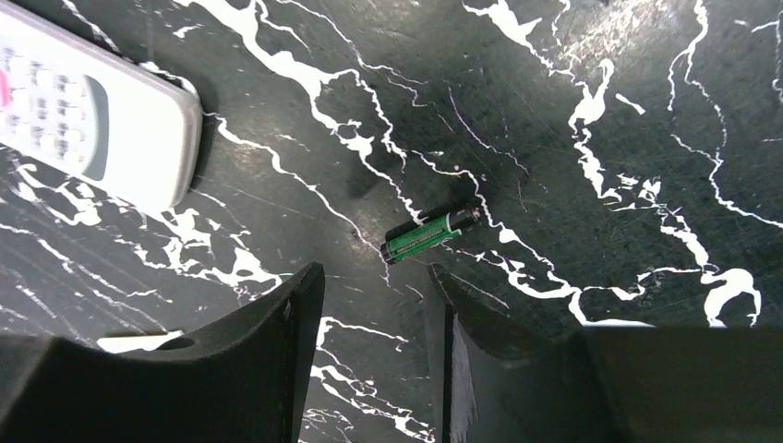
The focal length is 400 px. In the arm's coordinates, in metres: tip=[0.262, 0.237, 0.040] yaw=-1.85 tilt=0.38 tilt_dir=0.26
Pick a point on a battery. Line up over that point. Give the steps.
Battery: pixel (447, 226)
Going straight down, the gripper lands at: (385, 233)
Error right in the image: about 0.026 m
Error up in the image: about 0.008 m
Image right, in the arm's axes = (cos(yaw), sin(yaw)) = (cos(-1.85), sin(-1.85)) = (-0.276, -0.961)
Image up, in the arm's axes = (-sin(yaw), cos(yaw)) = (0.961, -0.276)
Move = error right * image right + error up * image up = 0.026 * (-0.276, -0.961) + 0.008 * (0.961, -0.276) = (0.001, -0.027) m
Target = tip + move = (0.262, 0.237) + (0.001, -0.027) = (0.263, 0.210) m
Length of the move = sqrt(0.001^2 + (-0.027)^2) = 0.027 m
Lined up before moving (within 0.02 m)? 0.027 >= 0.02, so no
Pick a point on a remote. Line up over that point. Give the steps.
Remote: pixel (102, 120)
Going straight down, the gripper lands at: (385, 233)
Error right in the image: about -0.103 m
Error up in the image: about 0.050 m
Image right, in the arm's axes = (cos(yaw), sin(yaw)) = (cos(-1.85), sin(-1.85)) = (-0.276, -0.961)
Image up, in the arm's axes = (-sin(yaw), cos(yaw)) = (0.961, -0.276)
Move = error right * image right + error up * image up = -0.103 * (-0.276, -0.961) + 0.050 * (0.961, -0.276) = (0.076, 0.085) m
Target = tip + move = (0.262, 0.237) + (0.076, 0.085) = (0.338, 0.322) m
Length of the move = sqrt(0.076^2 + 0.085^2) = 0.114 m
Lined up before moving (within 0.02 m)? 0.114 >= 0.02, so no
